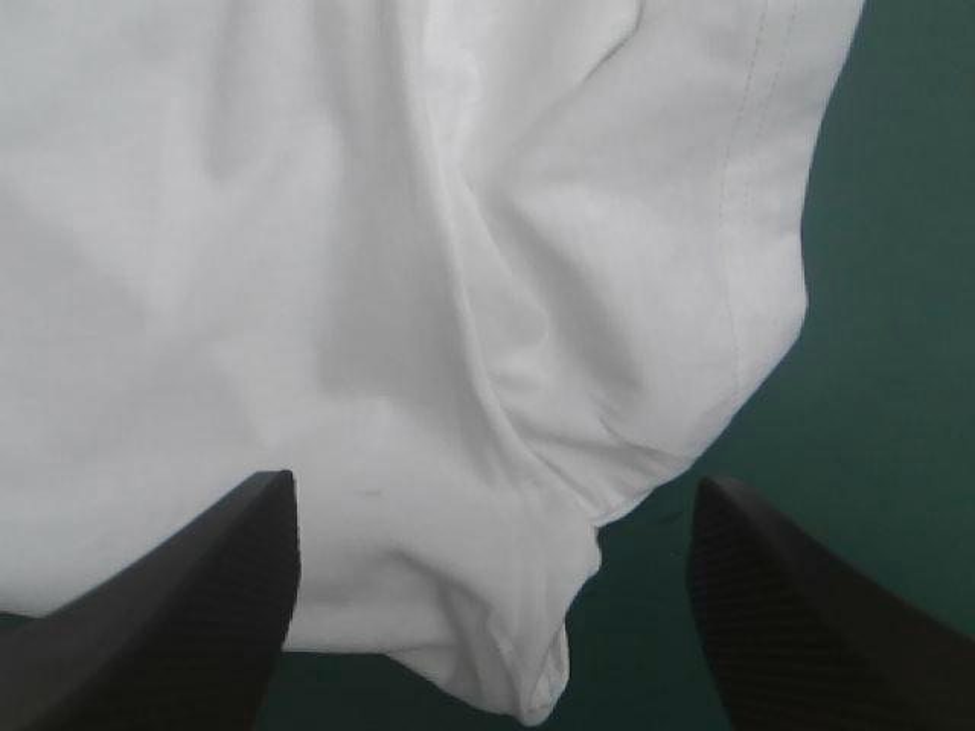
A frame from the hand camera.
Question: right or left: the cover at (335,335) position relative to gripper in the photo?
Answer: Left.

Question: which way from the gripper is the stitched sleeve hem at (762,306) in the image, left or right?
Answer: Right.

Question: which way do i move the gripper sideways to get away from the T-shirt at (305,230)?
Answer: Right.

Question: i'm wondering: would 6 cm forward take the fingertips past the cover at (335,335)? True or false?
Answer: False.

